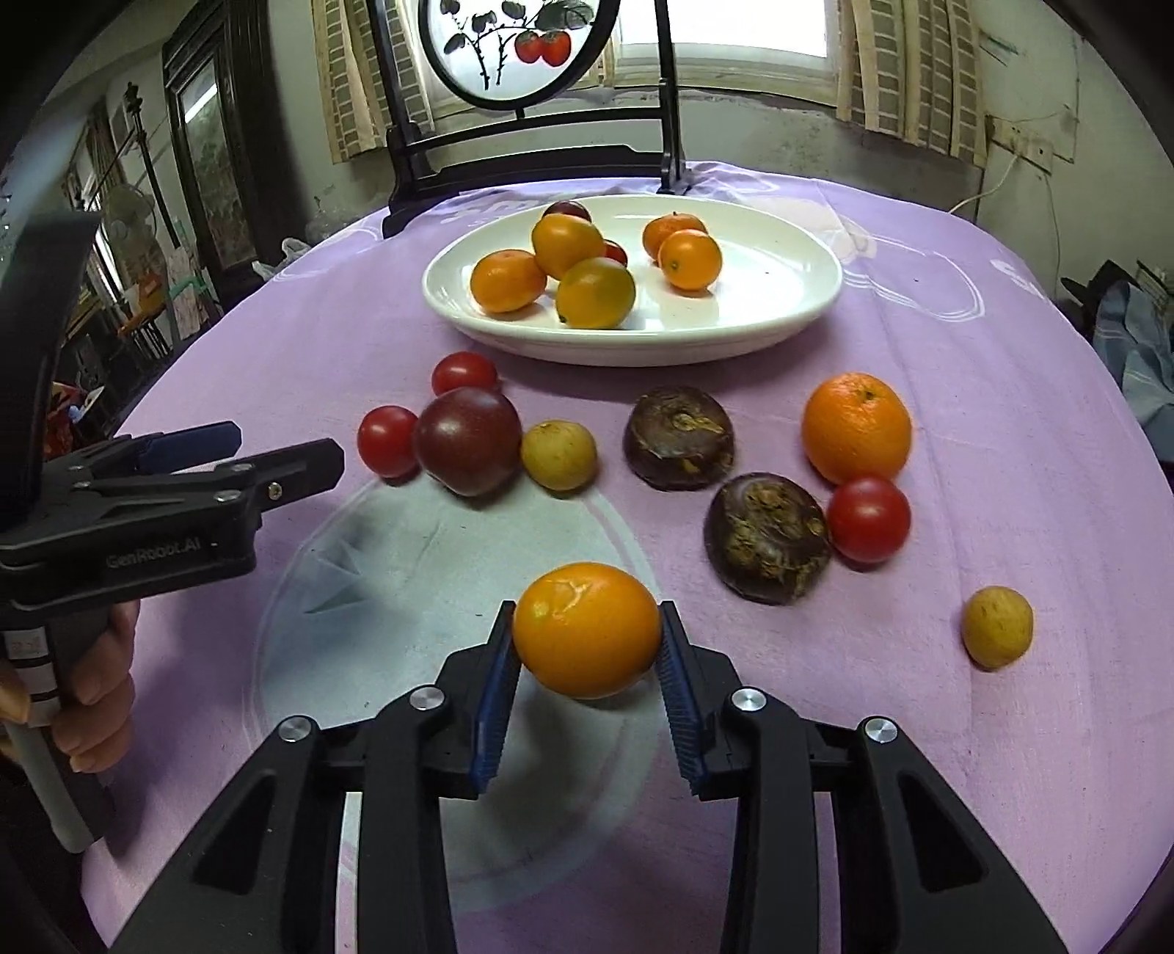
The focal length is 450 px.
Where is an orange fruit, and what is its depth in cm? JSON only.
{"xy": [585, 621], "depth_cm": 9.3}
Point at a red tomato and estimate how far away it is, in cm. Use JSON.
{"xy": [870, 518], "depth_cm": 12.2}
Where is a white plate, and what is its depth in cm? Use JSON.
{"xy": [780, 279], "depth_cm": 25.0}
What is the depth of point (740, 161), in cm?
78.8
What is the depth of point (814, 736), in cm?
6.7
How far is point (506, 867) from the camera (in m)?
0.09
